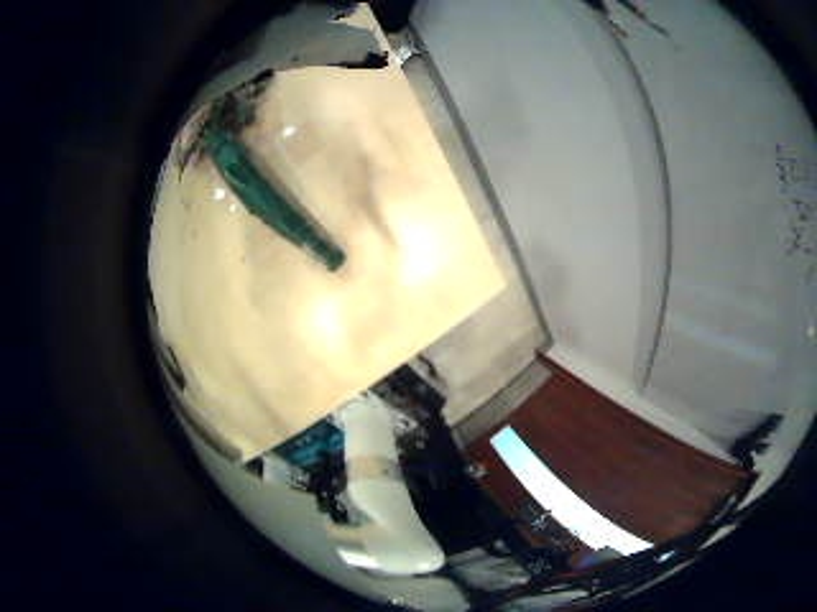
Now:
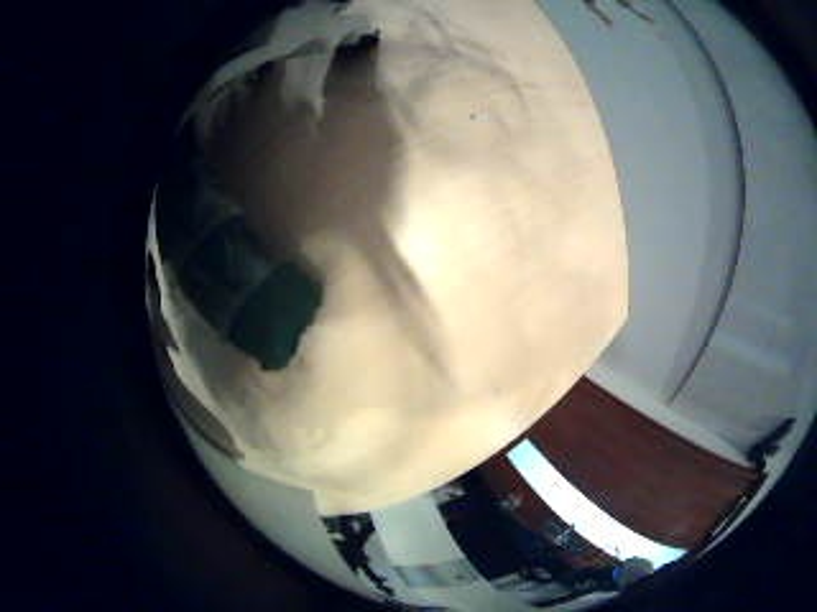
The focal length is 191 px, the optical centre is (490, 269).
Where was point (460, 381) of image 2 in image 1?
[389, 294]
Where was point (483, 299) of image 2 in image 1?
[395, 262]
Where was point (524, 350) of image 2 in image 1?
[416, 286]
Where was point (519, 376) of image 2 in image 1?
[417, 299]
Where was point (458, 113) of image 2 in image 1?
[383, 205]
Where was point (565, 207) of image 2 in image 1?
[429, 229]
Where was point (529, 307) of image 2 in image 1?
[415, 267]
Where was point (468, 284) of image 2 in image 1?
[389, 257]
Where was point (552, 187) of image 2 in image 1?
[421, 222]
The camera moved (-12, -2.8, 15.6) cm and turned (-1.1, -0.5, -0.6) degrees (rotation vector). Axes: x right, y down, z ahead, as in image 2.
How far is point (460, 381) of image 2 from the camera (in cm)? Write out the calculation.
Same point in image 1: (389, 294)
Lens distortion: too large to triangulate
Depth ≈ 8.5 cm
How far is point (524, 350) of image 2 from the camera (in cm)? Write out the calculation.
Same point in image 1: (416, 286)
Lens distortion: small
Corrected for the turn = (416, 286) rotated by (1.1, 0.5, 0.6) degrees = (418, 281)
Disparity in x = 418 - 524 = -106 px
Pixels from centre = 418 - 490 = -72 px
Depth = (focal length × move right - pixels from centre × move ahead) / disparity = (191 × (-12) - (-72) × 15.6) / (-106) = (-2292 - (-1123.2)) / (-106) = -1168.8 / (-106) = 11.0 cm
